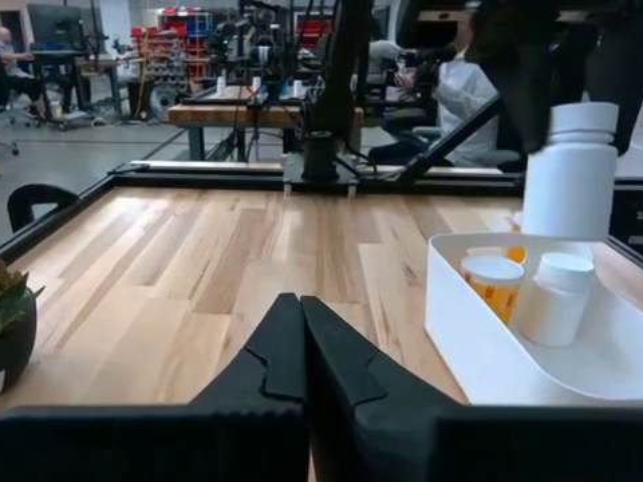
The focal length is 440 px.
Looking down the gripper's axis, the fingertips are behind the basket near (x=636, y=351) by 16.6 centimeters.
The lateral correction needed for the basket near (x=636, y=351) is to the right.
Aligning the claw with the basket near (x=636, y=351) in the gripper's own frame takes 25.6 centimeters right and 12.1 centimeters down.
